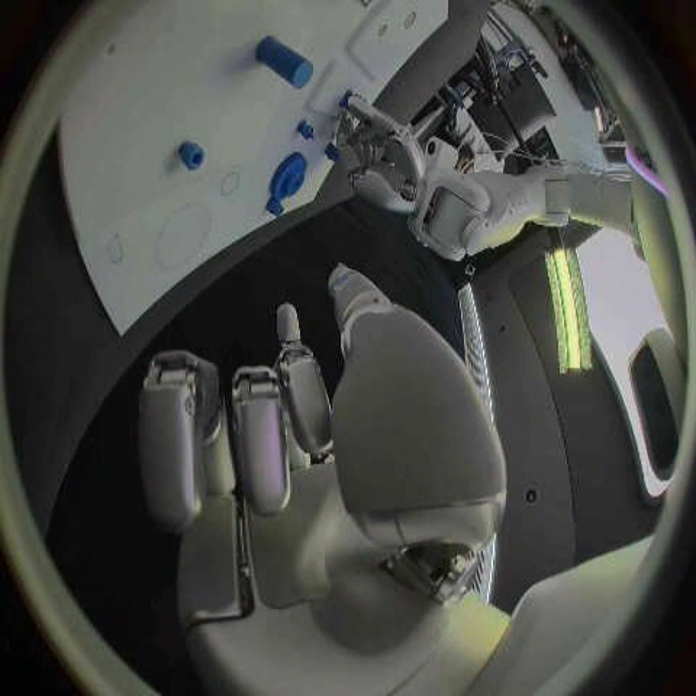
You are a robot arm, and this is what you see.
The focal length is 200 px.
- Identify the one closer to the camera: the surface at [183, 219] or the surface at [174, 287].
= surface at [183, 219]
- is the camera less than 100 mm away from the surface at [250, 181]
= No.
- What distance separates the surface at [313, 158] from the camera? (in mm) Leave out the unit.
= 249
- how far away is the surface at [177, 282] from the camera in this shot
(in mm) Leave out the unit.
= 169
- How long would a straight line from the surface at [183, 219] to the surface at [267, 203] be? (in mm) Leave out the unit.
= 139
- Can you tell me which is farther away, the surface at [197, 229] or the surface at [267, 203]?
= surface at [267, 203]
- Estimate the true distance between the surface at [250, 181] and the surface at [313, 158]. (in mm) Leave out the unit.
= 130
